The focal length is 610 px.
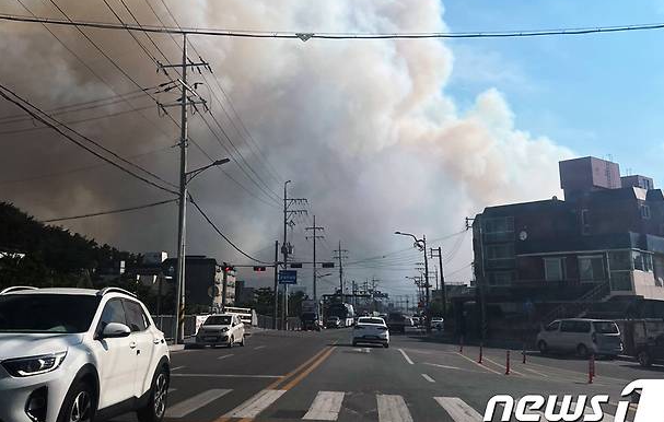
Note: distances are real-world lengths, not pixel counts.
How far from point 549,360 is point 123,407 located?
80.1 feet

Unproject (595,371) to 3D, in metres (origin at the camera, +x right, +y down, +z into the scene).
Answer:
(8.99, 5.47, 21.06)

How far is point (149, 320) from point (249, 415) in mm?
2039

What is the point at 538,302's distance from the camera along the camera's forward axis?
52.1m

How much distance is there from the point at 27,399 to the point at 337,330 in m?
68.6

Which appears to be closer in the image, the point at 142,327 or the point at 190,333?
the point at 142,327

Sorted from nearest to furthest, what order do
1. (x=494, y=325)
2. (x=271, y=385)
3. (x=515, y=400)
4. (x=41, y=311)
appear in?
(x=41, y=311), (x=515, y=400), (x=271, y=385), (x=494, y=325)

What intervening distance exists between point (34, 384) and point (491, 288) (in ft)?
192

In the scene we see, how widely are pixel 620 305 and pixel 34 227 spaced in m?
61.2

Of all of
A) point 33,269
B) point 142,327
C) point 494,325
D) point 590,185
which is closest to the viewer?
point 142,327

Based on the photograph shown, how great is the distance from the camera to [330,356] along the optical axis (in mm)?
23016

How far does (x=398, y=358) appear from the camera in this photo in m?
23.5

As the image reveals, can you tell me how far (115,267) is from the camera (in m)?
47.3

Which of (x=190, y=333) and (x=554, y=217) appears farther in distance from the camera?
(x=554, y=217)

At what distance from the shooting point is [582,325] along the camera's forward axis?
31114 millimetres

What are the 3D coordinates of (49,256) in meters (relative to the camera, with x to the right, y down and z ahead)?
(-30.91, 4.98, 66.81)

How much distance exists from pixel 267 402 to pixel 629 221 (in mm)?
54121

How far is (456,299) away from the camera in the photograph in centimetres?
6178

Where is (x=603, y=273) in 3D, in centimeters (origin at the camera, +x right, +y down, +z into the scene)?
(2208, 513, 5033)

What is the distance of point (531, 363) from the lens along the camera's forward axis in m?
24.3

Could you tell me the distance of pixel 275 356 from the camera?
901 inches

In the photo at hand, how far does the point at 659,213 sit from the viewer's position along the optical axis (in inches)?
2249

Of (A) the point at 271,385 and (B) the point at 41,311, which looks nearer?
(B) the point at 41,311
